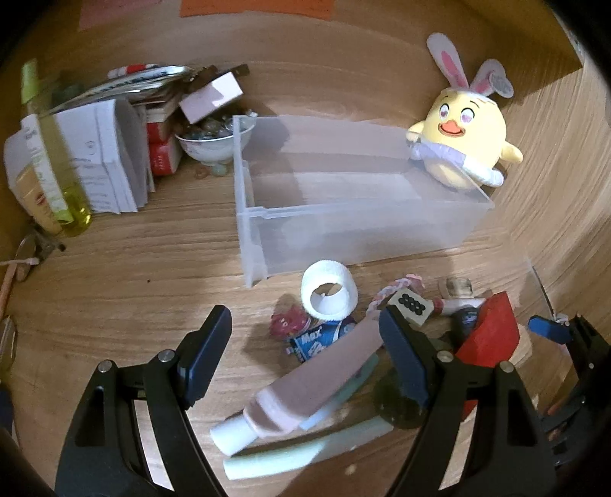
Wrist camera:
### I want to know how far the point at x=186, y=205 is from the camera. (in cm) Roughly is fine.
23 centimetres

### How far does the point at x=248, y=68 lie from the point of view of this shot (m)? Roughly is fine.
0.25 metres

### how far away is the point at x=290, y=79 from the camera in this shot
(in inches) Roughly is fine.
11 inches

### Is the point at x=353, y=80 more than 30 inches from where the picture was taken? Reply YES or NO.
NO

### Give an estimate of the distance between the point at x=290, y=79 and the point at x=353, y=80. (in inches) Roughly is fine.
4 inches

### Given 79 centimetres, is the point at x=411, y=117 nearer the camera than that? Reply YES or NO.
YES

